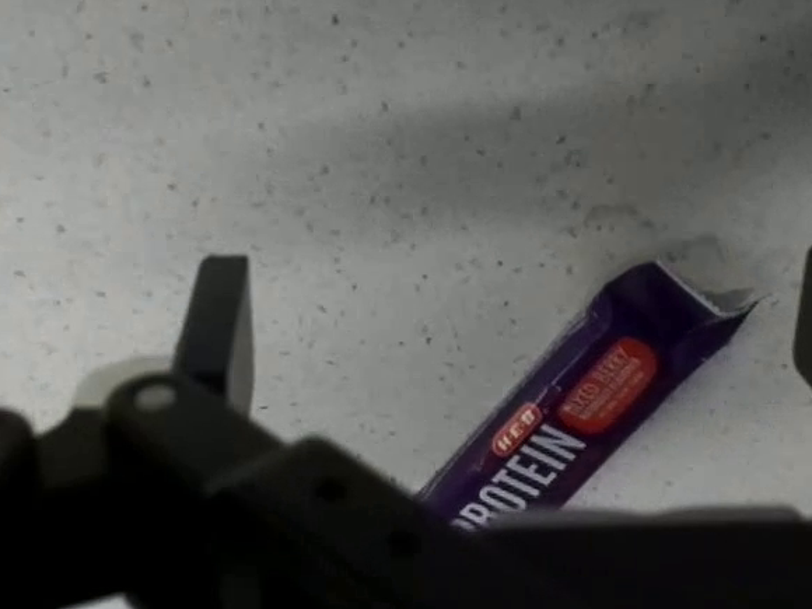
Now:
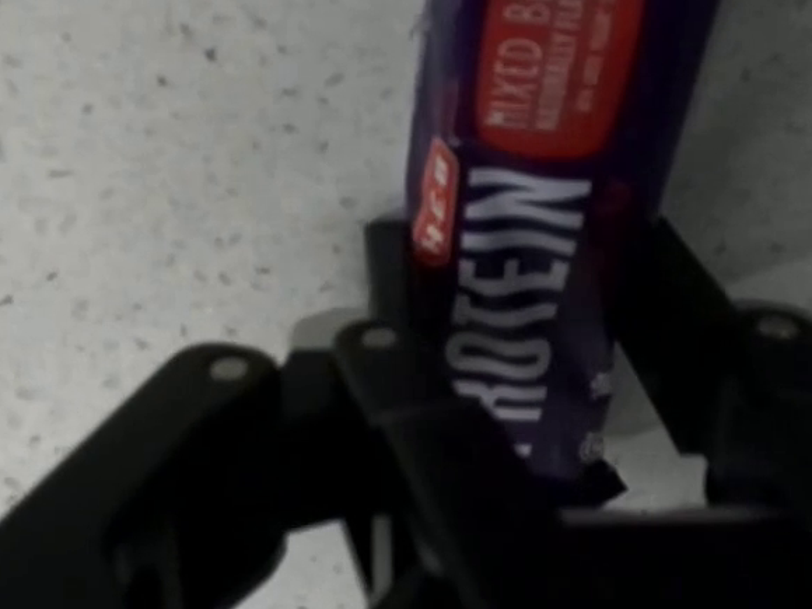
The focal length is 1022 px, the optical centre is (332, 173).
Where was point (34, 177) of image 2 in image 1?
[318, 361]
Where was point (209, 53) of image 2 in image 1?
[427, 339]
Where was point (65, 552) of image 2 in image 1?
on the gripper
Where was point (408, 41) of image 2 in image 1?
[511, 363]
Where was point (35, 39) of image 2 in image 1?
[360, 309]
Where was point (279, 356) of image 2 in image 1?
[375, 474]
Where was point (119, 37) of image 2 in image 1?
[395, 321]
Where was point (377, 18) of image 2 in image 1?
[503, 350]
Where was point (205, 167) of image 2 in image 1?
[396, 382]
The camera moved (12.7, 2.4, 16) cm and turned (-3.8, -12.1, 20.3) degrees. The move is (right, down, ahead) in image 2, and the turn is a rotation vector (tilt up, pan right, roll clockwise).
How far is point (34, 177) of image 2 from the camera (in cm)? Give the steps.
In image 1: (318, 361)
Lens distortion: small
Without the rotation = (318, 361) rotated by (3.8, 12.1, -20.3) degrees = (587, 251)
Disparity in x = 587 - 34 = 553 px
Pixels from centre = 587 - 332 = 255 px
Depth = (focal length * move right - pixels from centre * move ahead) / disparity = (1022 * 12.7 - 255 * 16) / 553 = (12979.4 - 4080) / 553 = 8899.4 / 553 = 16.1 cm
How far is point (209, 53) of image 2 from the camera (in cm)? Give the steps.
In image 1: (427, 339)
Lens distortion: small
Without the rotation = (427, 339) rotated by (3.8, 12.1, -20.3) degrees = (689, 194)
Disparity in x = 689 - 209 = 480 px
Pixels from centre = 689 - 332 = 357 px
Depth = (focal length * move right - pixels from centre * move ahead) / disparity = (1022 * 12.7 - 357 * 16) / 480 = (12979.4 - 5712) / 480 = 7267.4 / 480 = 15.1 cm
